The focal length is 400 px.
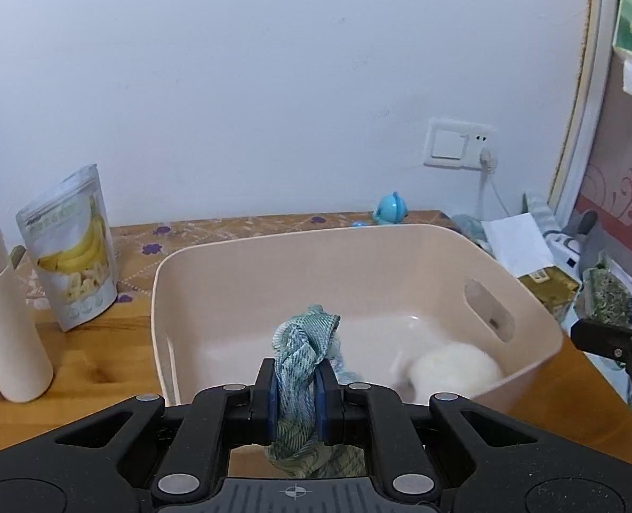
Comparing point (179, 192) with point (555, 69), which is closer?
point (179, 192)

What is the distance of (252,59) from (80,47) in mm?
250

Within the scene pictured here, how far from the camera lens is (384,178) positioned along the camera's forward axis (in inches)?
27.08

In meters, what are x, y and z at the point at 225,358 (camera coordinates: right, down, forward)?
(-0.088, 0.099, 0.372)

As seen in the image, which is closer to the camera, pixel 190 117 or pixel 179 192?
pixel 190 117

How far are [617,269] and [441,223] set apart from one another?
1.251 ft

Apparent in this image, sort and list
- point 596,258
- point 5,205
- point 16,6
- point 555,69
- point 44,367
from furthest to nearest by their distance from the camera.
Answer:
point 555,69 → point 596,258 → point 5,205 → point 16,6 → point 44,367

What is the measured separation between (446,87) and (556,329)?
50.0 centimetres

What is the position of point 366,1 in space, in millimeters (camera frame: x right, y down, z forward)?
(81, -387, 513)

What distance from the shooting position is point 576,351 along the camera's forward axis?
1.392 feet

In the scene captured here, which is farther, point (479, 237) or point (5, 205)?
point (479, 237)

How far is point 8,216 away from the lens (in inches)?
19.83

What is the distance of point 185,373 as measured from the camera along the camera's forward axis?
319 mm

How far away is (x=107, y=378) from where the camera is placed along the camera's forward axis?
0.33m

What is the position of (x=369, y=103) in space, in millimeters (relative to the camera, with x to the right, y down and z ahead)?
(88, -247, 606)

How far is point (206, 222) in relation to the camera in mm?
614

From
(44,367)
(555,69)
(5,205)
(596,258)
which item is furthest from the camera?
(555,69)

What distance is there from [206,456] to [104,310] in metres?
0.41

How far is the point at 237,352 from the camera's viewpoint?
379 mm

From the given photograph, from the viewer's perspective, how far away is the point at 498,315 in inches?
13.73

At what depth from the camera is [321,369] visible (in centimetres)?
12.7

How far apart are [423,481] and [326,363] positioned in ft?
0.24

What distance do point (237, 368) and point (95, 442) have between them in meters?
0.30
